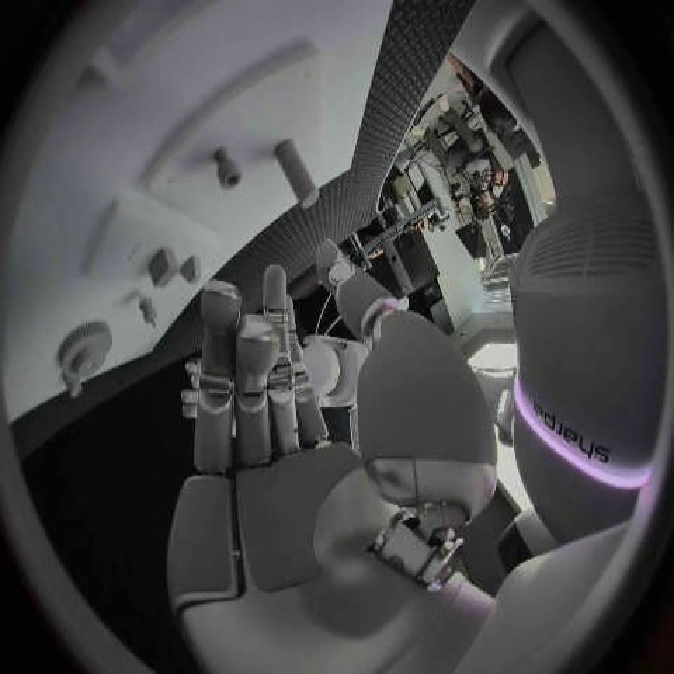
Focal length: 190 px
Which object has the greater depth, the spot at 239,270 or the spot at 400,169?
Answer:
The spot at 400,169.
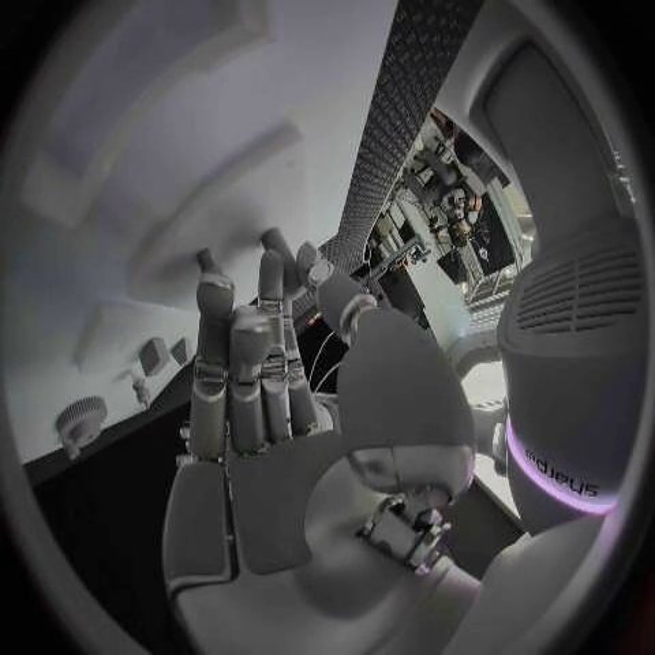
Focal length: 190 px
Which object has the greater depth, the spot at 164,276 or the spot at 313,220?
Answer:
The spot at 313,220.
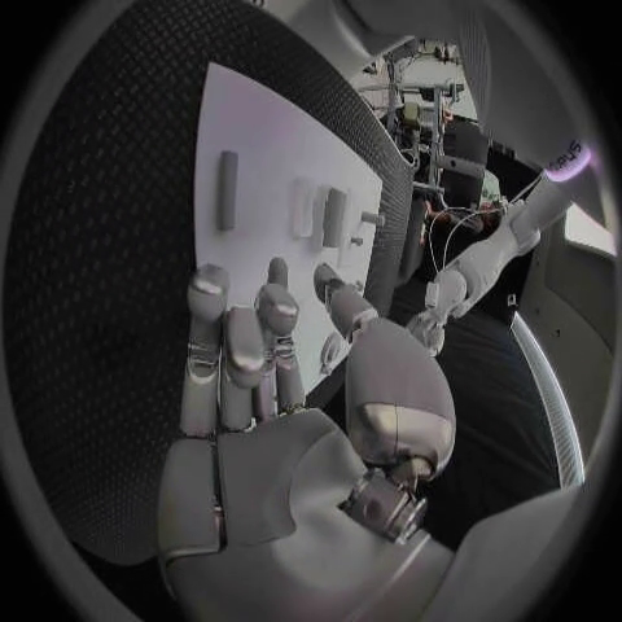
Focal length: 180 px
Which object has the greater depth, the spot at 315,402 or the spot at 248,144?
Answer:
The spot at 315,402.
